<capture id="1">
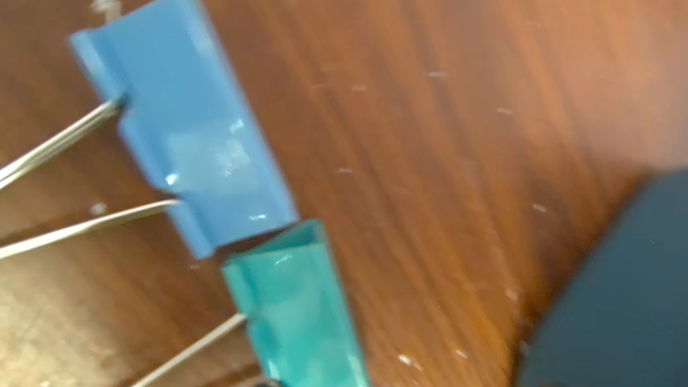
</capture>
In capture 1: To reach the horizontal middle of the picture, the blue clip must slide right.
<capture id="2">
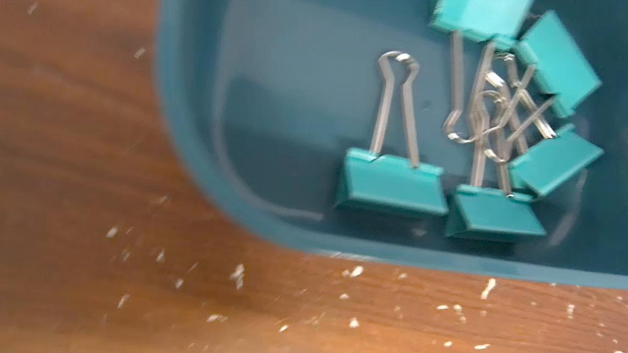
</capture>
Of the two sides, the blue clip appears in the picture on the right.
